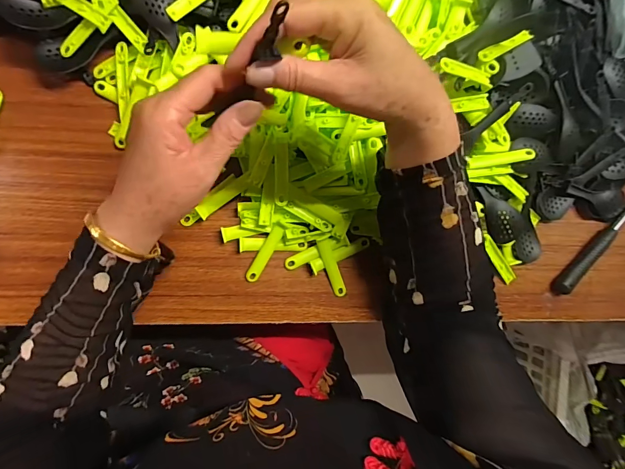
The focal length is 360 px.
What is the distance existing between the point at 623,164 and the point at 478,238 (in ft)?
0.930

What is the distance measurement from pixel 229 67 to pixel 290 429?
291 millimetres

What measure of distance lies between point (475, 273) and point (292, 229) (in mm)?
183

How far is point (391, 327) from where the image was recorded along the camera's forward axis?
398mm

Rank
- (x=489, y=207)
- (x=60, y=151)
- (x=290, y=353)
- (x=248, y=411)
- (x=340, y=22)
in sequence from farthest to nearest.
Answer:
(x=290, y=353) → (x=489, y=207) → (x=60, y=151) → (x=248, y=411) → (x=340, y=22)

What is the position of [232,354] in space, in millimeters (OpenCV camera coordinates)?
(-106, 155, 462)

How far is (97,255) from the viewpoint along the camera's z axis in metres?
0.255

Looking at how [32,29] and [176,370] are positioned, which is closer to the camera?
[32,29]

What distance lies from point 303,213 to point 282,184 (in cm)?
4.0

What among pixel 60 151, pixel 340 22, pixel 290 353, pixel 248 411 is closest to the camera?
pixel 340 22

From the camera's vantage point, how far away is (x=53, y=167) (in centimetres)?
35.6

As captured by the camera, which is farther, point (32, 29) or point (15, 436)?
point (32, 29)

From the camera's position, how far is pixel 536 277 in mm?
473

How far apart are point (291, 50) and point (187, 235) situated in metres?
0.225

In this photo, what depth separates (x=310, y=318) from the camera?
0.416m

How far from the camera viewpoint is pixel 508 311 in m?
0.468

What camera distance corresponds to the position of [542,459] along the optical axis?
24.2 centimetres

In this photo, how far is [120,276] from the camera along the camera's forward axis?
26.5 cm

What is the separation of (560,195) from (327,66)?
15.06 inches

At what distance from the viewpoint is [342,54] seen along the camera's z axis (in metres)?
0.239

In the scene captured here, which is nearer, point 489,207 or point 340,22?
point 340,22

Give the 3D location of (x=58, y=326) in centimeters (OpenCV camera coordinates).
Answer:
(-19.5, 7.0, 26.3)

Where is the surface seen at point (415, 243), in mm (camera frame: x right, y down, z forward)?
(91, 8, 333)
